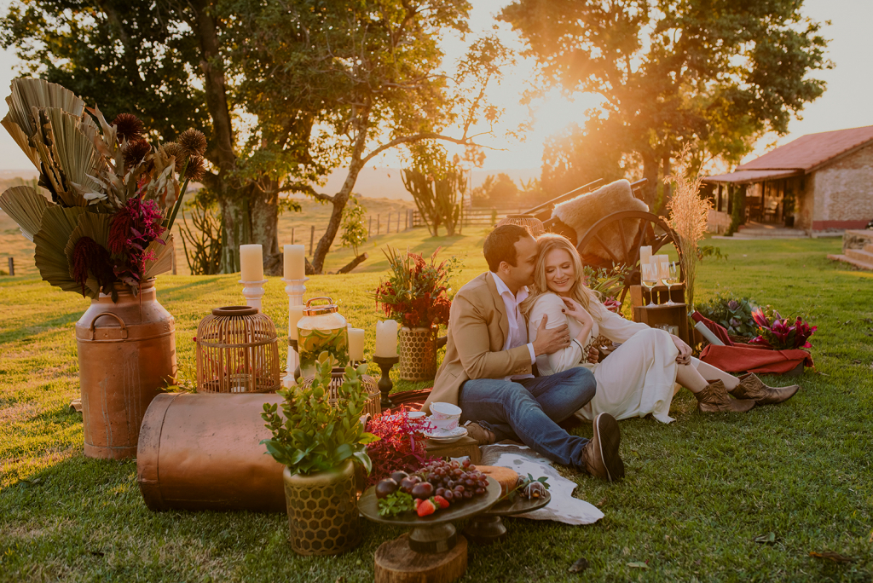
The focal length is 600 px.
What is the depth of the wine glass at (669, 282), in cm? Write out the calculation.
Endpoints: (667, 262), (670, 305)
Real size ~ 33.5 cm
Apparent size = sqrt((670 - 667)**2 + (305 - 262)**2) = 43 px
Distance from the camera = focal length * real size / apparent size = 600 * 33.5 / 43 = 467.4 cm
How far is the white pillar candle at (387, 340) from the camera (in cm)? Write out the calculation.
Endpoints: (387, 319), (386, 357)
Real size ~ 22.0 cm
Apparent size = sqrt((387 - 386)**2 + (357 - 319)**2) = 38 px
Distance from the camera = focal length * real size / apparent size = 600 * 22.0 / 38 = 347.4 cm
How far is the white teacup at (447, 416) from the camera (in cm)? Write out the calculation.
Endpoints: (430, 410), (461, 410)
Real size ~ 14.5 cm
Apparent size = 461 - 430 = 31 px
Distance from the camera = focal length * real size / apparent size = 600 * 14.5 / 31 = 280.6 cm
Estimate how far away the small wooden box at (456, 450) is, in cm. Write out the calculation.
Endpoints: (426, 443), (480, 451)
Real size ~ 25.7 cm
Apparent size = sqrt((480 - 426)**2 + (451 - 443)**2) = 55 px
Distance from the camera = focal length * real size / apparent size = 600 * 25.7 / 55 = 280.4 cm
